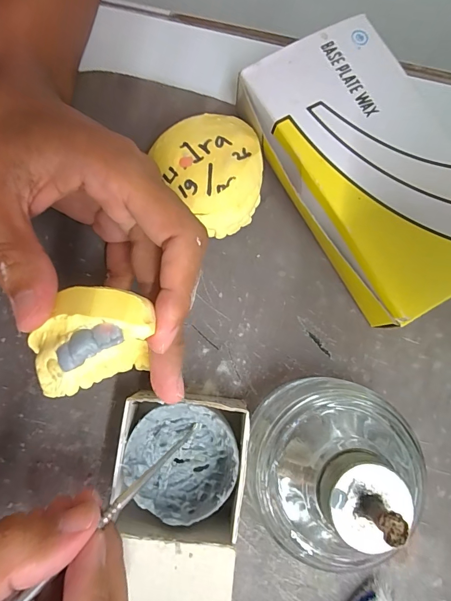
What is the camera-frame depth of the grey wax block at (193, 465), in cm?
17.0
